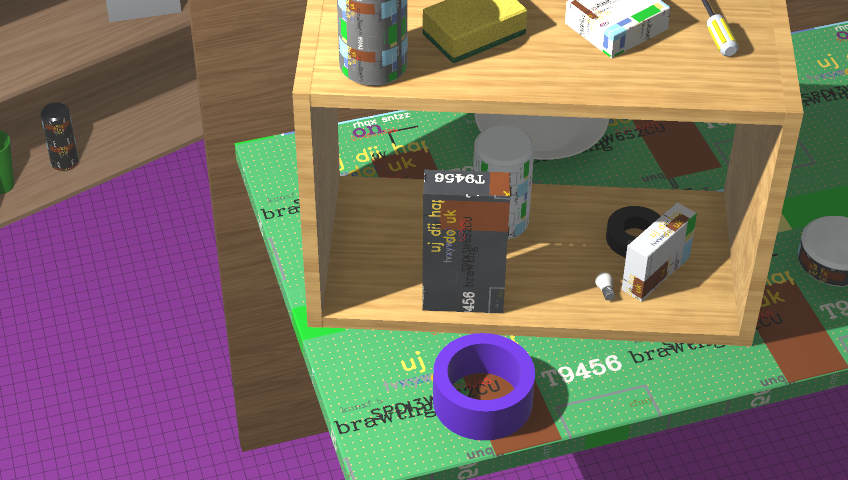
[request] In the real world, how wide is the roll of tape at (483,412)?
[reply] roughly 0.10 m
[request] Taking depth into account, what's the distance between the box at (465,240) and the screwdriver at (721,32)?
[reply] Just about 0.34 m.
[request] Looking at the box at (465,240), how wide is it?
[reply] Just about 0.09 m.
[request] How far does the camera sit from the box at (465,240)?
[reply] It's 1.75 m away.
[request] What's the range from the camera to the roll of tape at (483,412)?
[reply] Looks like 1.70 m.
